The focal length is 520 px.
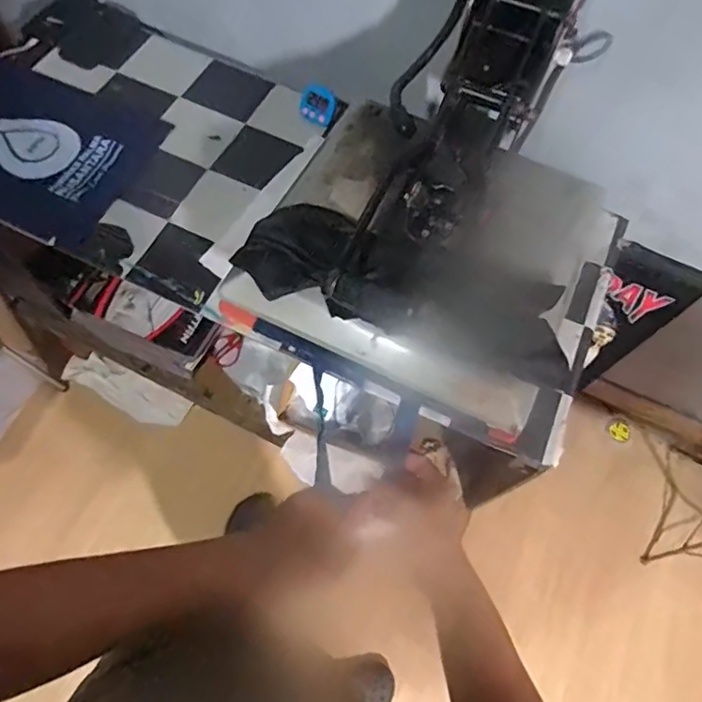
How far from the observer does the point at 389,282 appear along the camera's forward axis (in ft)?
2.004

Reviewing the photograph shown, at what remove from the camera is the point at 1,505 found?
1.547 metres

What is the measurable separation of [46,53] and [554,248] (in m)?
1.079

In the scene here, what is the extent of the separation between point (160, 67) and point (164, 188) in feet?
1.283

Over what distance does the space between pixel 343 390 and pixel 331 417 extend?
6.7 centimetres

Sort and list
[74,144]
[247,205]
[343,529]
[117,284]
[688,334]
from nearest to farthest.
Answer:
[343,529]
[247,205]
[74,144]
[117,284]
[688,334]

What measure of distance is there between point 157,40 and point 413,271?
89.5 centimetres

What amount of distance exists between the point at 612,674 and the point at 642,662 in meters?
0.088

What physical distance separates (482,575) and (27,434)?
1.355 m

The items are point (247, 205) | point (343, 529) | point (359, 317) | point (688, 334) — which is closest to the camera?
point (343, 529)

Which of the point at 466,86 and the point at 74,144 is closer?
the point at 466,86

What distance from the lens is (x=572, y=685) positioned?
1.397 m

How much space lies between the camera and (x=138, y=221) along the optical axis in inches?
35.11

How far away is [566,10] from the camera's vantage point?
2.118 feet

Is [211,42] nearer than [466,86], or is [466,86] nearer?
[466,86]

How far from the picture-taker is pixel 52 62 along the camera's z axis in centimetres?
106.4

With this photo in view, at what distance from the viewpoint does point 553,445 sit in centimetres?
74.5

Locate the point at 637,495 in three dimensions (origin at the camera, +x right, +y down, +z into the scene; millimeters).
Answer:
(884, 443, 1601)

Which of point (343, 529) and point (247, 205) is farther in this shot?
point (247, 205)

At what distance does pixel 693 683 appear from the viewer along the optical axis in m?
1.367

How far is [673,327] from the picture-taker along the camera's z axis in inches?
72.96

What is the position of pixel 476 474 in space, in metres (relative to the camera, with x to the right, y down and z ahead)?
(0.282, 0.277, 1.174)

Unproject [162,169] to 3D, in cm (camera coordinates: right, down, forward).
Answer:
(-34.7, -33.5, 96.1)
